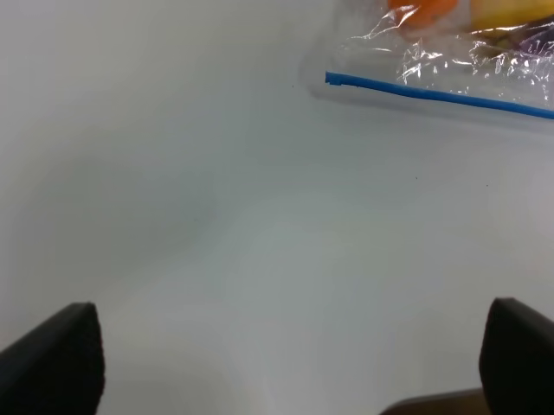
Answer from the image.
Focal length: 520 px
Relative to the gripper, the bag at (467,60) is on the right.
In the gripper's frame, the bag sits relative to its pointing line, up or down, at 1.3 centimetres up.
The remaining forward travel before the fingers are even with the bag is 39.0 centimetres.
